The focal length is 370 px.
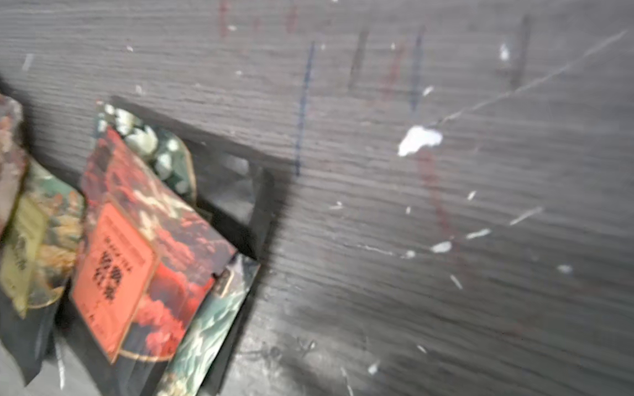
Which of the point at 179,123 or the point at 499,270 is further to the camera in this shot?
the point at 179,123

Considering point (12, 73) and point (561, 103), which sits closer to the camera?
point (561, 103)

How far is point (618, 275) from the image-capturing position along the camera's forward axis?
96mm

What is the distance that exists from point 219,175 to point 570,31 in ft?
0.321

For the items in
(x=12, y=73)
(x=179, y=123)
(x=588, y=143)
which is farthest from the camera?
(x=12, y=73)

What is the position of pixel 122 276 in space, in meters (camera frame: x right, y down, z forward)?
(-0.072, 0.027, 0.125)

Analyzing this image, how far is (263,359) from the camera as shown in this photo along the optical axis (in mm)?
118

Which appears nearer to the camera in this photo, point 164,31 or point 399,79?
point 399,79

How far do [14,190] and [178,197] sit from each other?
9.5 centimetres

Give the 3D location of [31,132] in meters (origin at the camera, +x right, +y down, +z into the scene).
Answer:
(-0.135, -0.029, 0.157)

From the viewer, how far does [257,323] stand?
119mm

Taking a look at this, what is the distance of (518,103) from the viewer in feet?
0.336

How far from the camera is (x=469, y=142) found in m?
0.105

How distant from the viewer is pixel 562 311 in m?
0.098

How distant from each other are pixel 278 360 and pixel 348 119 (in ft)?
0.240

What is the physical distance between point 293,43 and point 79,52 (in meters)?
0.098

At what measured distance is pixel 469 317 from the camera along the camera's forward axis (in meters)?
0.103

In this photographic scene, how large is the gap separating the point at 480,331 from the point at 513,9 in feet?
0.245

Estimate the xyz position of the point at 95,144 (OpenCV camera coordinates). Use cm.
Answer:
(-9.2, -2.1, 14.2)

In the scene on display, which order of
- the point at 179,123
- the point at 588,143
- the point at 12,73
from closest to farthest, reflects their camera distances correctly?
the point at 588,143
the point at 179,123
the point at 12,73

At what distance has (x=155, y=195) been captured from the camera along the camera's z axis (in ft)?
0.398

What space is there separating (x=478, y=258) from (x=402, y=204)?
0.073 ft

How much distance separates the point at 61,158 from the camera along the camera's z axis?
15.0 cm
